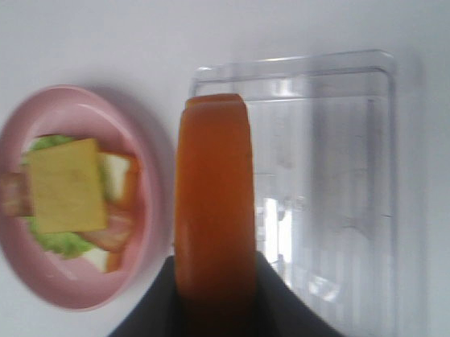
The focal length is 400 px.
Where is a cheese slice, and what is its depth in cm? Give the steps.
Position in the image: (64, 170)
Edge pixels: (61, 144), (72, 230)
Span in pixels = sqrt((72 - 61)^2 + (230 - 144)^2) = 87 px
Actual span: about 7.9 cm
Depth = focal length * actual span / span in pixels = 400 * 7.9 / 87 = 36.3 cm
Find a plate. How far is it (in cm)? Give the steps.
Position in the image: (68, 110)
Edge pixels: (75, 86), (75, 309)
Span in pixels = 309 - 86 = 223 px
Actual span: about 20.1 cm
Depth = focal length * actual span / span in pixels = 400 * 20.1 / 223 = 36.1 cm
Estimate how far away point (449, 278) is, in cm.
26.0
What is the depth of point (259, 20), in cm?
31.7
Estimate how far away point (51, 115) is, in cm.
40.1
